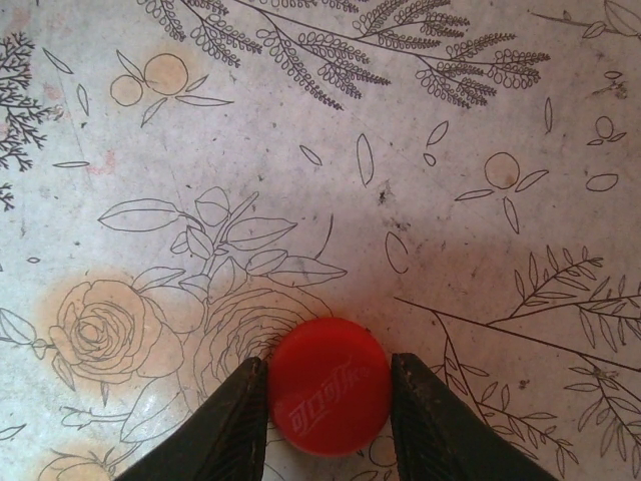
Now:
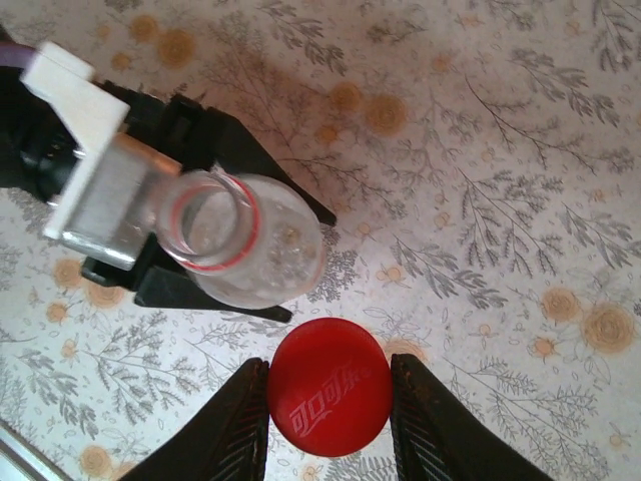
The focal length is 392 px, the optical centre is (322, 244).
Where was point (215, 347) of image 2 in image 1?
out of view
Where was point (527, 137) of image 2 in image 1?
out of view
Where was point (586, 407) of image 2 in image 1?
out of view
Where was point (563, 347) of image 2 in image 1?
out of view
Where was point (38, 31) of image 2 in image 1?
out of view
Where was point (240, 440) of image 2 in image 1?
on the gripper
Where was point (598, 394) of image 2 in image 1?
out of view
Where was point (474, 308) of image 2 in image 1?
[451, 110]
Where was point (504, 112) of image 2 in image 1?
out of view
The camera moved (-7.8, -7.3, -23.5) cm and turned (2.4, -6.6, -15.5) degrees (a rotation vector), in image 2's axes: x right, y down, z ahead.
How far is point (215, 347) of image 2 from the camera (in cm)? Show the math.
Match in image 1: out of view, so can't triangulate
Estimated depth ≈ 35.1 cm
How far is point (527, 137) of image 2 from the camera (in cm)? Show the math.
Match in image 1: out of view, so can't triangulate
Estimated depth ≈ 33.6 cm
